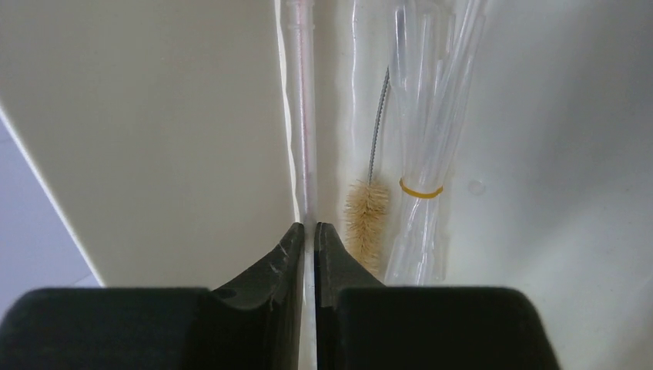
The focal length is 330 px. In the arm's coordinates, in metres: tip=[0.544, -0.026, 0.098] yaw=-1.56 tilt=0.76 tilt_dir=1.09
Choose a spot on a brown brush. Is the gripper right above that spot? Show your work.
Brown brush: at (368, 196)
Where the gripper would land: (392, 174)
Offset right in the image ≈ -0.013 m
Offset up in the image ≈ -0.020 m
Image right, in the arm's axes = (cos(yaw), sin(yaw)) = (cos(-1.56), sin(-1.56)) = (0.011, -1.000)
Image up, in the arm's axes = (-sin(yaw), cos(yaw)) = (1.000, 0.011)
Move = offset right × image right + offset up × image up = -0.013 × (0.011, -1.000) + (-0.020) × (1.000, 0.011) = (-0.020, 0.013) m
Goal = tip + move = (0.544, -0.026) + (-0.020, 0.013) = (0.524, -0.013) m
Length of the move = √((-0.020)² + 0.013²) = 0.024 m
Lined up (within 0.02 m)? 0.024 ≥ 0.02, so no
